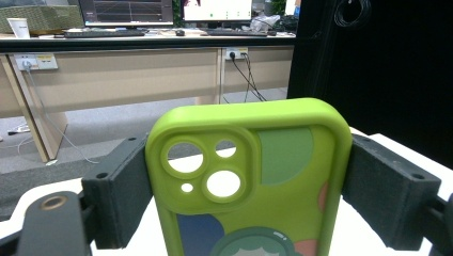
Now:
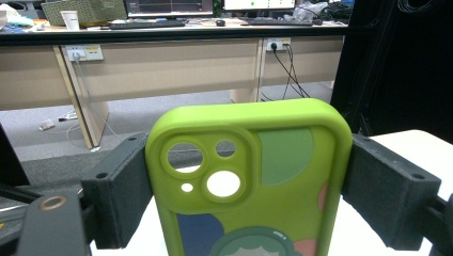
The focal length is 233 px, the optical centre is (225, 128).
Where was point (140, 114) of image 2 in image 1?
[102, 124]
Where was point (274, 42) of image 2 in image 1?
[232, 51]
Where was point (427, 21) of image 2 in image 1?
[358, 34]
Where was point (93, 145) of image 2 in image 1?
[49, 158]
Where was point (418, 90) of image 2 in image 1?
[357, 93]
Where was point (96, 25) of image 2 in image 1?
[49, 33]
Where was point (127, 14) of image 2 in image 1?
[84, 23]
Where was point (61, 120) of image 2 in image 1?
[11, 133]
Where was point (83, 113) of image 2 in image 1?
[37, 125]
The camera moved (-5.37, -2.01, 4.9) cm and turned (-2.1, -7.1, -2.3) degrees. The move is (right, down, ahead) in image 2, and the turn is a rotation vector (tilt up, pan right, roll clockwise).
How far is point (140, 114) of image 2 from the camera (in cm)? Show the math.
Match in image 1: (102, 124)
Lens distortion: small
With the camera's turn undone = (102, 124) rotated by (2.1, 7.1, 2.3) degrees = (137, 112)
Parallax in x = 137 − 140 = -3 px, too small to triangulate
Depth ≈ 207.8 cm
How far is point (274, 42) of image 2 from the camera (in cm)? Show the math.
Match in image 1: (232, 51)
Lens distortion: small
With the camera's turn undone = (232, 51) rotated by (2.1, 7.1, 2.3) degrees = (265, 41)
Parallax in x = 265 − 274 = -9 px, too small to triangulate
Depth ≈ 154.1 cm
